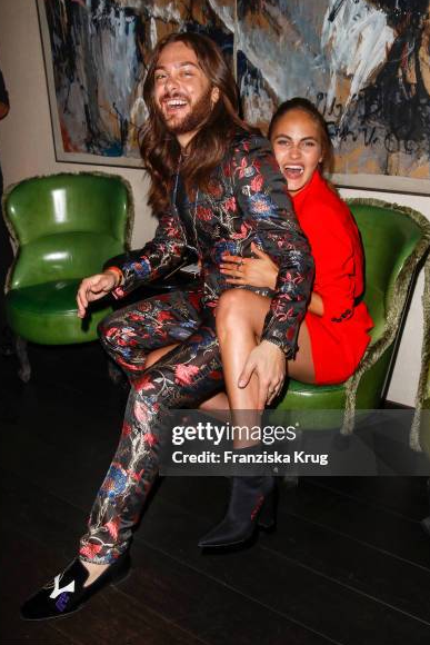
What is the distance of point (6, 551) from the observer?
190 cm

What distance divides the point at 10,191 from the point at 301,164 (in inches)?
71.1

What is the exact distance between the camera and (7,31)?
3.76m

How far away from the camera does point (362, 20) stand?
2295mm

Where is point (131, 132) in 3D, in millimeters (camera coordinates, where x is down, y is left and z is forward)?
(-1054, 464, 3273)

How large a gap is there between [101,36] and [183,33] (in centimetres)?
164

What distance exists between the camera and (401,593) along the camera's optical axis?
1.70 m

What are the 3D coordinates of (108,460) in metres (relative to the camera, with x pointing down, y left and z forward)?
(0.57, 0.44, 2.41)

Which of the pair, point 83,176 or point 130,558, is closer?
point 130,558

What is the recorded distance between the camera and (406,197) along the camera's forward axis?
243 cm

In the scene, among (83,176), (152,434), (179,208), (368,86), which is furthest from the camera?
(83,176)

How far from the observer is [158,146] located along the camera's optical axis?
2059mm

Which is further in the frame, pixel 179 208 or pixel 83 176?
pixel 83 176

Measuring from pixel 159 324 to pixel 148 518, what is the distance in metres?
0.69

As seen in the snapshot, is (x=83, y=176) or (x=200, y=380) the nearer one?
(x=200, y=380)

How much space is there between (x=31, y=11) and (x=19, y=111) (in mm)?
626

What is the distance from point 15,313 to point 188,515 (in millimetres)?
1396

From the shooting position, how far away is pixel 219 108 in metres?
1.85

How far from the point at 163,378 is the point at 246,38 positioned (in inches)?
69.5

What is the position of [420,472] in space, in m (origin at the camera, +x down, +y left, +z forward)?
(0.59, -0.81, 2.31)

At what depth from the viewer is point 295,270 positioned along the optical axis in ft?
5.40

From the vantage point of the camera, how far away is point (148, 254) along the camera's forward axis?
2.11 metres

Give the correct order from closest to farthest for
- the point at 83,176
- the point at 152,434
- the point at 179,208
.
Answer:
the point at 152,434 → the point at 179,208 → the point at 83,176
